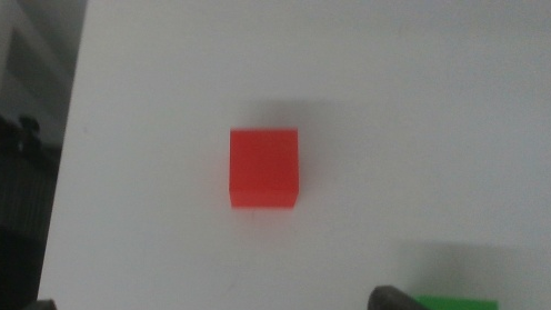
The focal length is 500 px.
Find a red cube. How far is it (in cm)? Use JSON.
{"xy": [266, 168], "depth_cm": 35.4}
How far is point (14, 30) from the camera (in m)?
0.551
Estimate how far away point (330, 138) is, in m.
0.411
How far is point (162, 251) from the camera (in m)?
0.401
